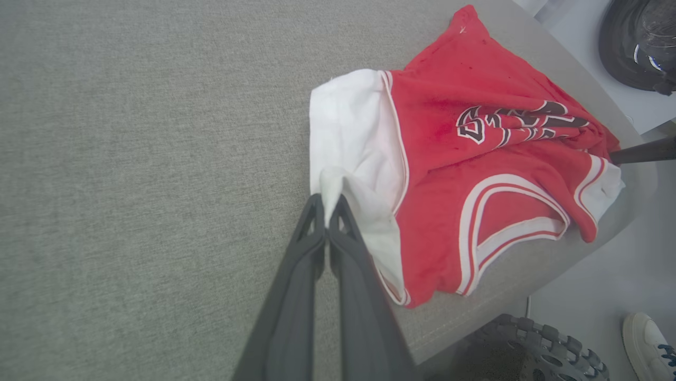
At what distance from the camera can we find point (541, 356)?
402 mm

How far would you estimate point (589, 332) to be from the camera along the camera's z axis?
643 millimetres

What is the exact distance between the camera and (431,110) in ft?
0.785

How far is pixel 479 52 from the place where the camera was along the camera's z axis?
12.59 inches

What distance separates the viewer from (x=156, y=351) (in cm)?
13.3

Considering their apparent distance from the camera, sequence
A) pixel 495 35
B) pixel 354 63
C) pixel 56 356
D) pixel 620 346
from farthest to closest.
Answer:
pixel 620 346 > pixel 495 35 > pixel 354 63 > pixel 56 356

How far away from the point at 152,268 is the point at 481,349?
1.804 feet

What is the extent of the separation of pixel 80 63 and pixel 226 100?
10.7 cm

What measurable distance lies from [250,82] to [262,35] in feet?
0.205

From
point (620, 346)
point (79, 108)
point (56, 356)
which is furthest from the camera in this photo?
point (620, 346)

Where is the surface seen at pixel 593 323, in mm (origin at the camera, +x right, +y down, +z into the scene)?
(684, 380, 657)

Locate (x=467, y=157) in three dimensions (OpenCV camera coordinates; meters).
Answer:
(0.116, -0.021, 0.232)

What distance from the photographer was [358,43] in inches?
10.77

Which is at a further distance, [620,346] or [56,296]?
[620,346]

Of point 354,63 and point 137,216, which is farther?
point 354,63

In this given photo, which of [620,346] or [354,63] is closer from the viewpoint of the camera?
[354,63]

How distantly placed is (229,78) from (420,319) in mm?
238

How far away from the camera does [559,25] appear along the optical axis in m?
0.935

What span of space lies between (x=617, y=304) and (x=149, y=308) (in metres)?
1.107

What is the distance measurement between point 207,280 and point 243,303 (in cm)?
2.5

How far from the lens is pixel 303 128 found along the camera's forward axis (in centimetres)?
20.7

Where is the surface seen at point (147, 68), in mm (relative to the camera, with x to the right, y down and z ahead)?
(-144, -85, 192)

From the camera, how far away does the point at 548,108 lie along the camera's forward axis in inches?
10.43
